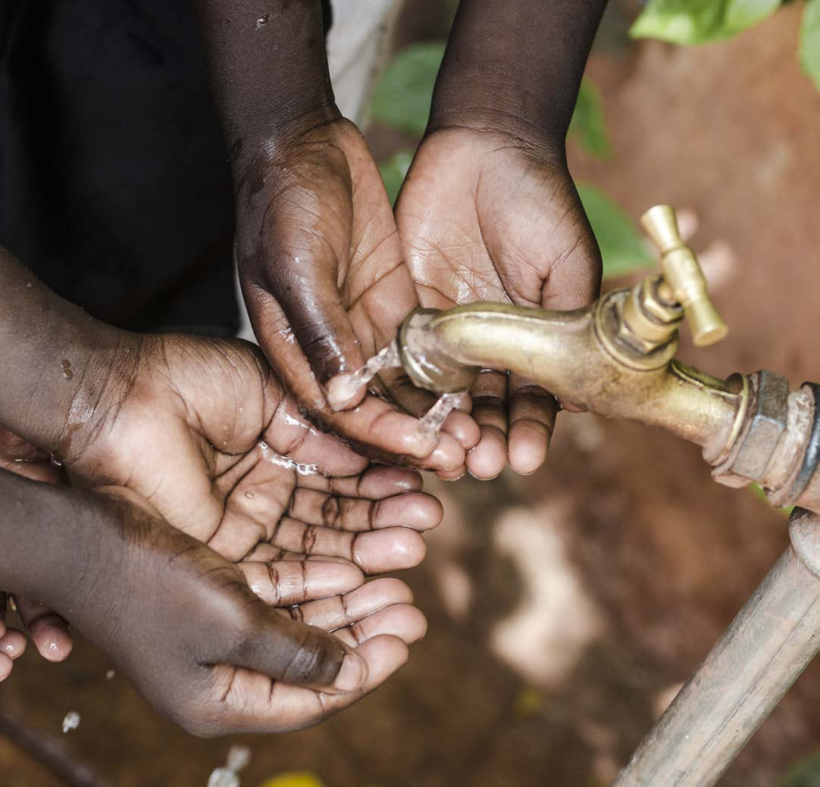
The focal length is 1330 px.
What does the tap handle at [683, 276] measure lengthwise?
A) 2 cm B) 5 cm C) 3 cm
B)
